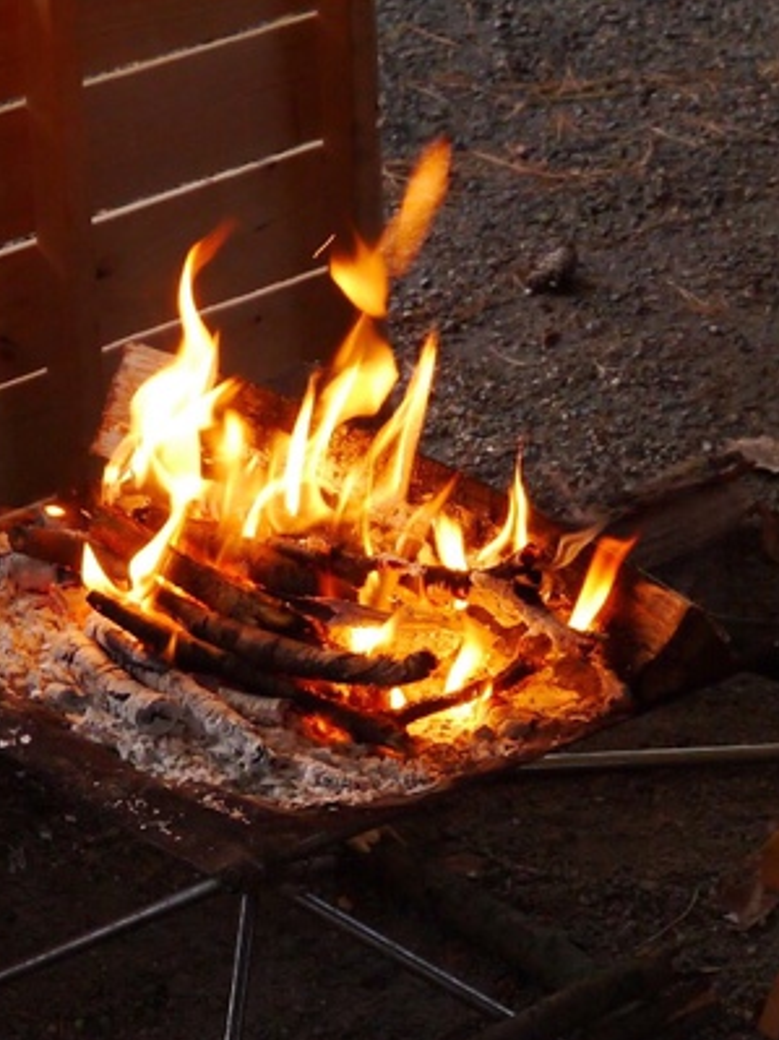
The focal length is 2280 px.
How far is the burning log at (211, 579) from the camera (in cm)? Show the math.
Endpoints: (88, 515), (314, 635)
Real size ≈ 35.3 cm
Size in the image = √((314 − 88)² + (635 − 515)²) = 256 px
Depth = focal length × real size ÷ size in the image = 2280 × 35.3 ÷ 256 = 314.4 cm
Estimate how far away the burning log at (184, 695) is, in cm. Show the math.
Endpoints: (91, 612), (268, 771)
Real size ≈ 30.3 cm
Size in the image = √((268 − 91)² + (771 − 612)²) = 238 px
Depth = focal length × real size ÷ size in the image = 2280 × 30.3 ÷ 238 = 290.3 cm
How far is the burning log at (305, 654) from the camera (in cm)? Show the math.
Endpoints: (156, 602), (430, 674)
Real size ≈ 36.3 cm
Size in the image = √((430 − 156)² + (674 − 602)²) = 283 px
Depth = focal length × real size ÷ size in the image = 2280 × 36.3 ÷ 283 = 292.5 cm
